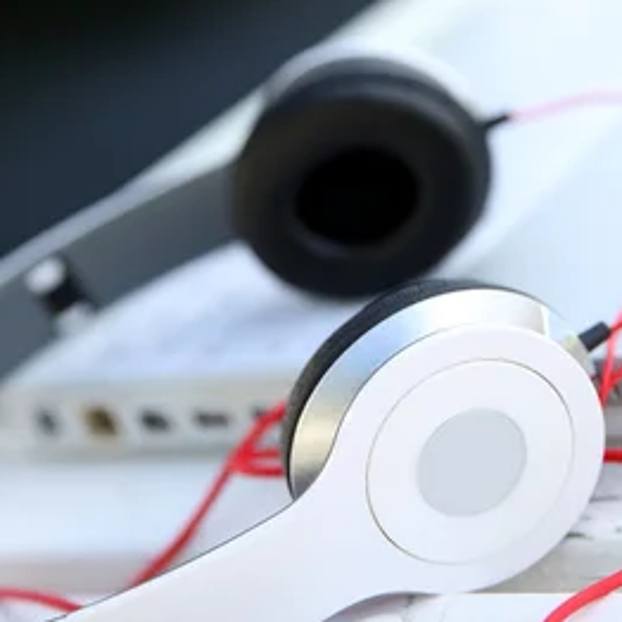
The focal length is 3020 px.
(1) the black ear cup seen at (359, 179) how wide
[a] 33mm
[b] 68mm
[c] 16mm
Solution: [b]
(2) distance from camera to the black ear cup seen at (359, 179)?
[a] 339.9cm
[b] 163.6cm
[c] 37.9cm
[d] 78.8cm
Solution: [d]
